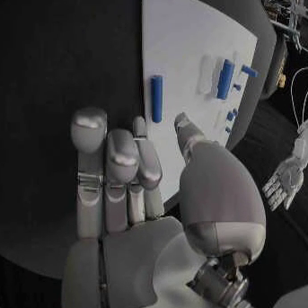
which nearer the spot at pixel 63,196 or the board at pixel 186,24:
board at pixel 186,24
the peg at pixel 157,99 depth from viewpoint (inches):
5
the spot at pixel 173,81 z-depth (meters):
0.15
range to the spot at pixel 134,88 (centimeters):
14
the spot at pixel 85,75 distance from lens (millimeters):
100
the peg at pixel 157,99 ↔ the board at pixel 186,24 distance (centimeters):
9
